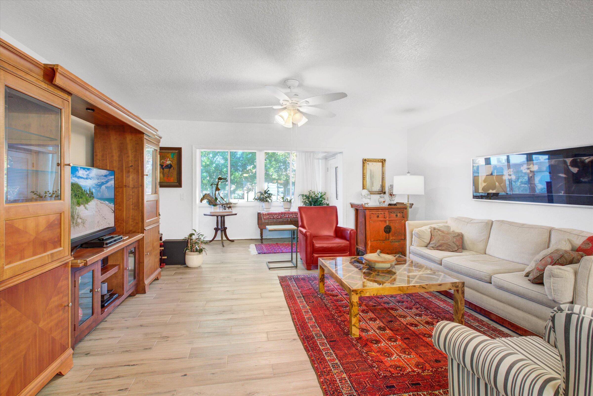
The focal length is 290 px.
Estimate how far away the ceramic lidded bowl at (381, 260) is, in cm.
268.6
